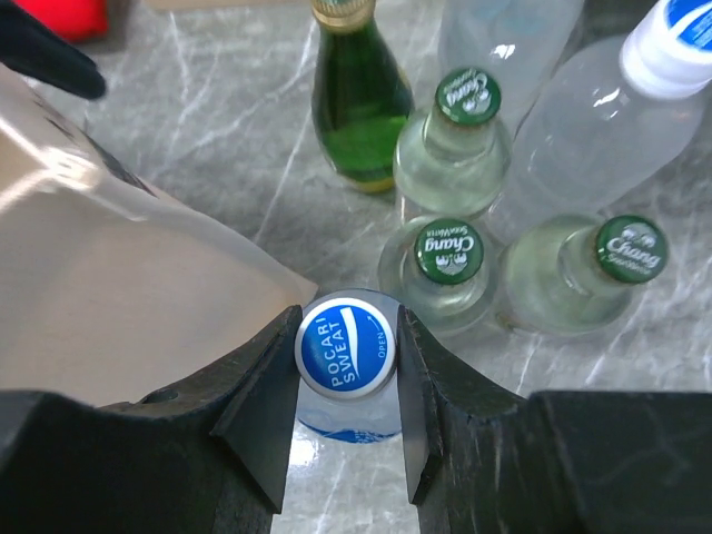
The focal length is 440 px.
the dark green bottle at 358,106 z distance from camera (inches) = 9
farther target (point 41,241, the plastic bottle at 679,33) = plastic bottle at 679,33
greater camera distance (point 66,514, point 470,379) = point 470,379
